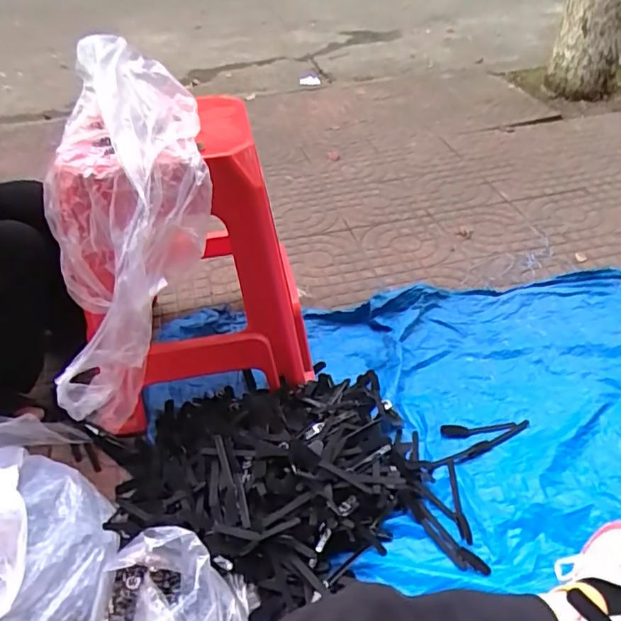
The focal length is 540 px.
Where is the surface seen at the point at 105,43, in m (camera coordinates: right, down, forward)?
(-0.328, -0.427, 0.869)

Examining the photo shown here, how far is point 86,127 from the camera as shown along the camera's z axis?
2.983ft

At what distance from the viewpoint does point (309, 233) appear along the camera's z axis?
1597 mm

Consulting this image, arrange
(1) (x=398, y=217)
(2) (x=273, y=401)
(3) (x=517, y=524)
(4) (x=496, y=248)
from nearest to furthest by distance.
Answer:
(3) (x=517, y=524) → (2) (x=273, y=401) → (4) (x=496, y=248) → (1) (x=398, y=217)

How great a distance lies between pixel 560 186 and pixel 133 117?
5.125ft

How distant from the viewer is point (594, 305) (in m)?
1.294

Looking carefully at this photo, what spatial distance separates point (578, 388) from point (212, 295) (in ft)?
2.816

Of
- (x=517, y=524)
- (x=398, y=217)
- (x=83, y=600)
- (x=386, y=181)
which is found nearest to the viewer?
(x=83, y=600)

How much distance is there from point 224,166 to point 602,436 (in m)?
0.815

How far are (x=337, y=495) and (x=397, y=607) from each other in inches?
12.96

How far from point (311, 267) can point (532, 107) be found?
5.276ft

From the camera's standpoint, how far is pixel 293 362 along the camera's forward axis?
1.047m

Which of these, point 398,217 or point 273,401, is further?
point 398,217

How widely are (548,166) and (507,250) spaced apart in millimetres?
676

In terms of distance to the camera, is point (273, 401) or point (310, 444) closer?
point (310, 444)

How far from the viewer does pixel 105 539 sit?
2.679ft

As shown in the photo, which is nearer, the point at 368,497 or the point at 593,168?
the point at 368,497

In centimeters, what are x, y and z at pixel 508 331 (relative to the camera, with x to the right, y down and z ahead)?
(45.4, 4.8, 124.6)

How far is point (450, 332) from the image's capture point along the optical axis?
122.5cm

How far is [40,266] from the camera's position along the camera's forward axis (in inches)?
37.26

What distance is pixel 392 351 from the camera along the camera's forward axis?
1.135 meters

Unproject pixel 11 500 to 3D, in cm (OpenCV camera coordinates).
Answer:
(-39.1, 24.8, 71.0)

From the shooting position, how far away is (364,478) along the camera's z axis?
852 mm
